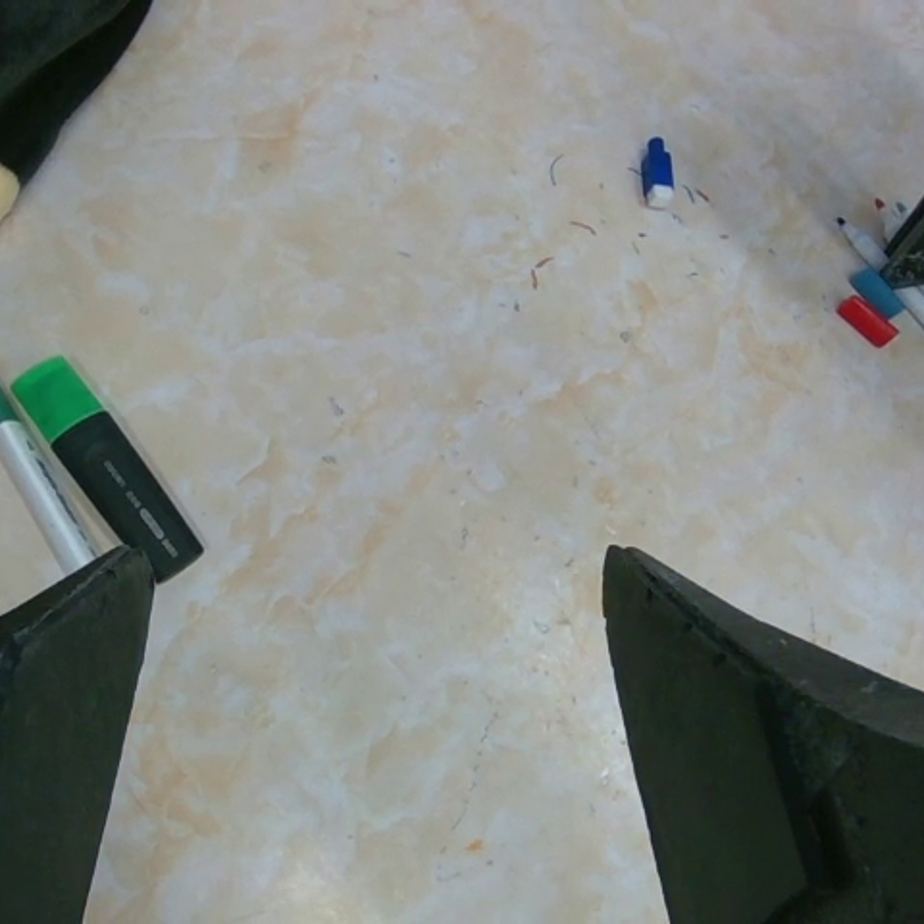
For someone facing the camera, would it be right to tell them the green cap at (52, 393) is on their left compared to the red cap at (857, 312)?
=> no
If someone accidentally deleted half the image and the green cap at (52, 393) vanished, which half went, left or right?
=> left
